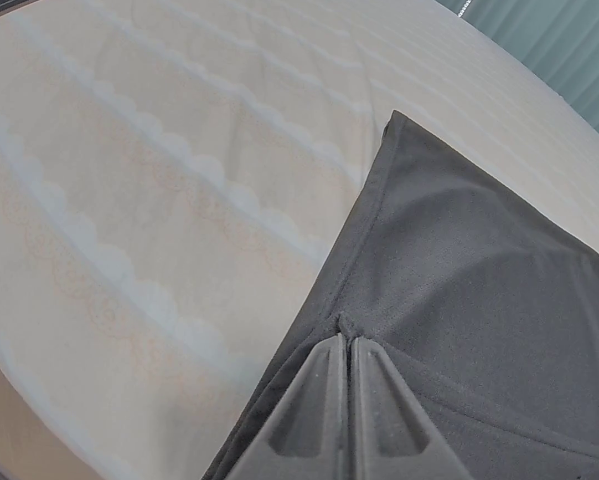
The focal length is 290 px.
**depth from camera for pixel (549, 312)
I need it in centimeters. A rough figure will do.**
19 cm

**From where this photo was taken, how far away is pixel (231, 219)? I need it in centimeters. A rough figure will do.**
17 cm

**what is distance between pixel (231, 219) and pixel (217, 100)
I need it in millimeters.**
107 mm

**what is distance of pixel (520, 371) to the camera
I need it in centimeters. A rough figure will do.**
16 cm

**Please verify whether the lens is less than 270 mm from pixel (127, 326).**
yes

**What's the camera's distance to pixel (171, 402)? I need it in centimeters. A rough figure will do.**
12 cm

